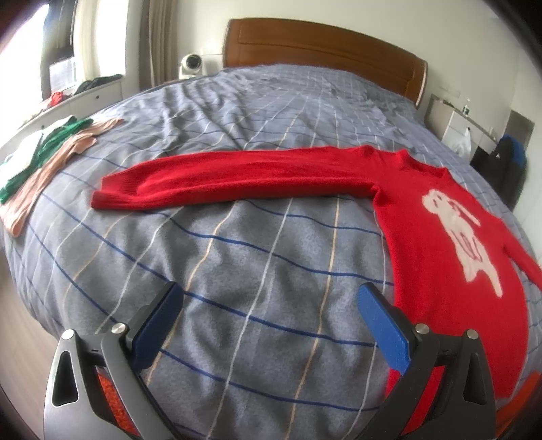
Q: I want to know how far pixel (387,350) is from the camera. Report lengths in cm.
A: about 6.8cm
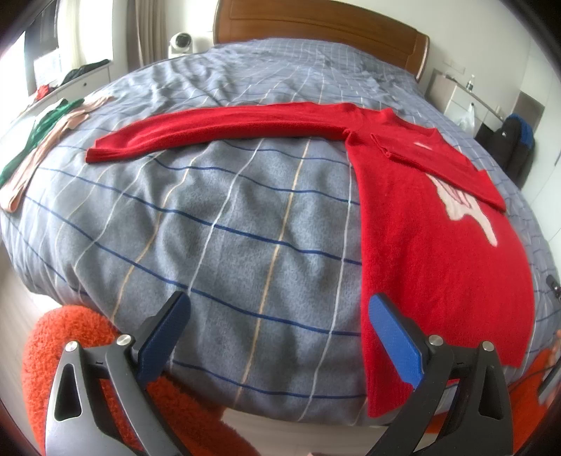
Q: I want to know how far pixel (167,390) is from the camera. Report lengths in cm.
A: about 9.8cm
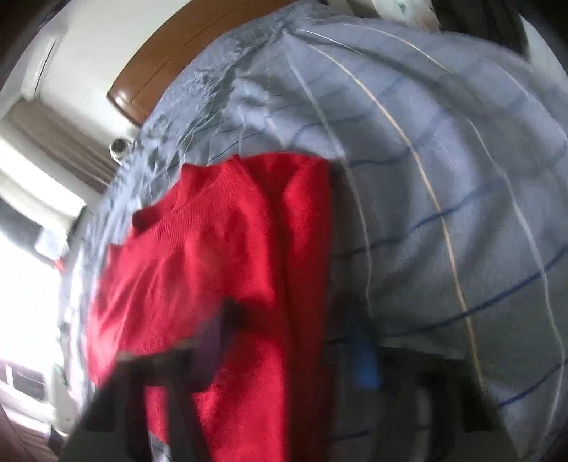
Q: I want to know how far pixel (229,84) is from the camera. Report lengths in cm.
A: about 40.4cm
